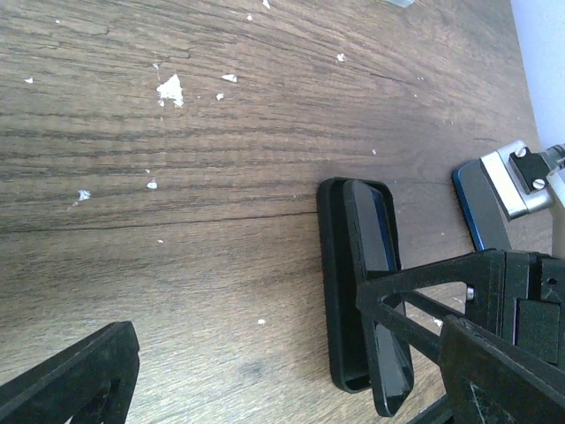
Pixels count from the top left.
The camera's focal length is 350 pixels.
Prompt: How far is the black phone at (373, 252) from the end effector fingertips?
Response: about 154mm

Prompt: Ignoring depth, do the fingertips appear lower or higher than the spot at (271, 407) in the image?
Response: higher

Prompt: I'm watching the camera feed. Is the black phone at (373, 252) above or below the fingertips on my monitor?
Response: above

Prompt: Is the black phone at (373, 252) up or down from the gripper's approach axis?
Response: down

